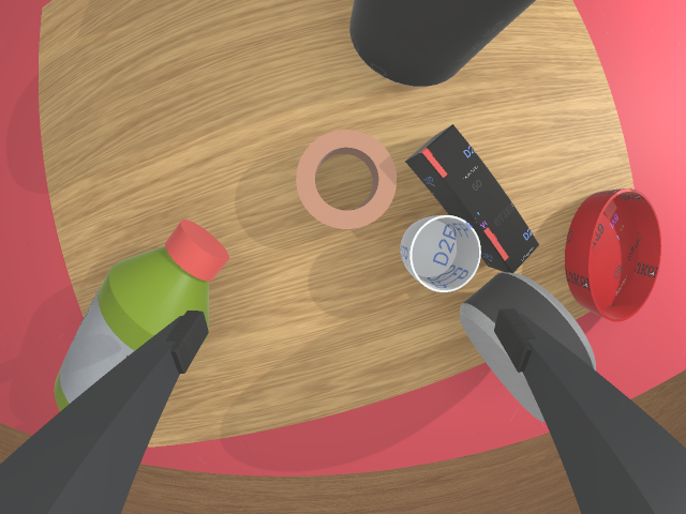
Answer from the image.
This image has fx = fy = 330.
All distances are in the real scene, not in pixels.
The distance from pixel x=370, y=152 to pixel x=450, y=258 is 8 centimetres.
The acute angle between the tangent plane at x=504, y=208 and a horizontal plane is 0°.
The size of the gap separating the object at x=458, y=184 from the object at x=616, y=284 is 5 centimetres.
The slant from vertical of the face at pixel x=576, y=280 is 4°.
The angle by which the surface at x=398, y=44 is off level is 90°.
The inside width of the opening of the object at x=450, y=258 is 4 centimetres.
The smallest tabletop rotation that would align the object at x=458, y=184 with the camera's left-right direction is 48°.
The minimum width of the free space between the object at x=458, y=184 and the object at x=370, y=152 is 1 centimetre.
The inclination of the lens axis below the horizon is 81°.
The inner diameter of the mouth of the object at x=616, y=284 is 9 centimetres.
